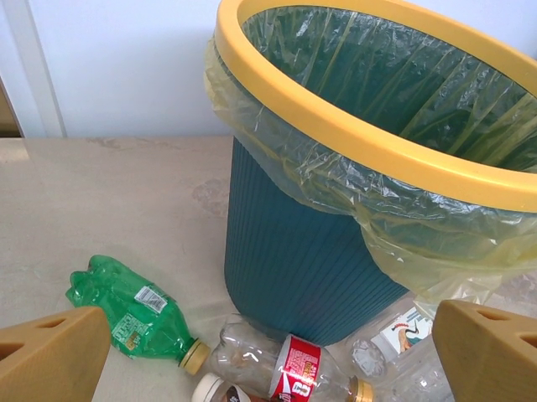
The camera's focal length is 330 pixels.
Which direction and how far sideways to align the fingertips with the red-label bottle at [294, 368]?
The lateral shift required before the jaws line up with the red-label bottle at [294, 368] is 1.0 in to the right.
Check the wrist cam and decide if the hand goes up or down to aim at the red-label bottle at [294, 368].
As shown by the wrist cam, the gripper reaches the red-label bottle at [294, 368] in aim by moving down.
Tell me the gap between the fingertips and the green bottle at [135, 314].
Distance from the fingertips to the green bottle at [135, 314]: 11.1 in.
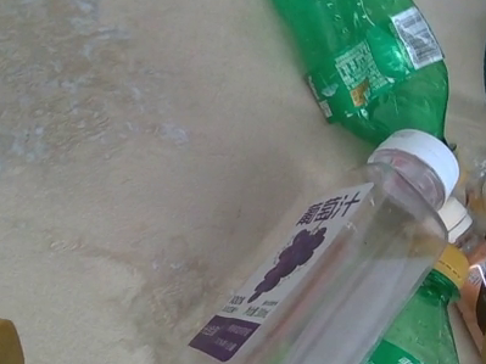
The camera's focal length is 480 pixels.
Which direction and how far sideways to align the fingertips with the purple grape label?
The lateral shift required before the jaws line up with the purple grape label is 0.7 in to the right.
Check the wrist cam and decide if the hand goes up or down to aim at the crushed green bottle.
As shown by the wrist cam, the gripper reaches the crushed green bottle in aim by moving up.
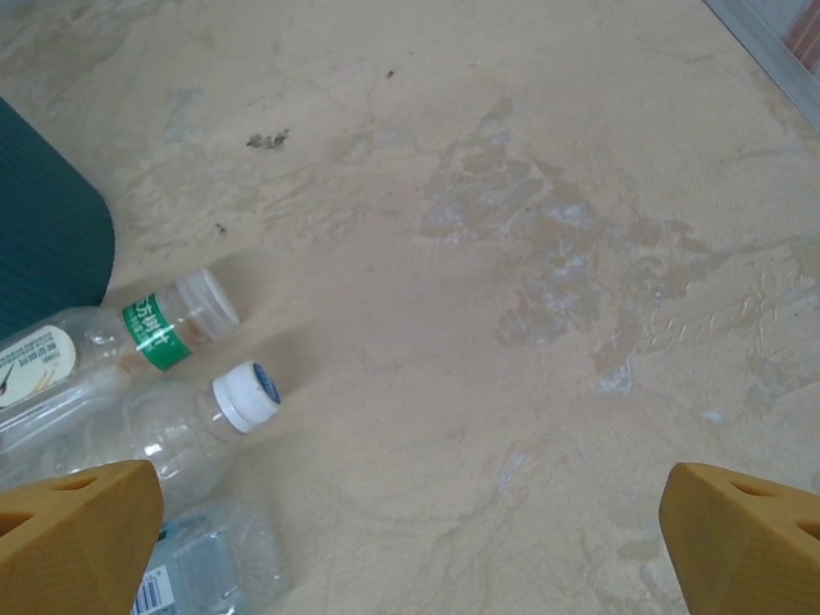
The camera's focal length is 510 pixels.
Which direction and how far sideways to align the fingertips with the green label at [156, 333]?
The lateral shift required before the jaws line up with the green label at [156, 333] is 5.3 in to the left.
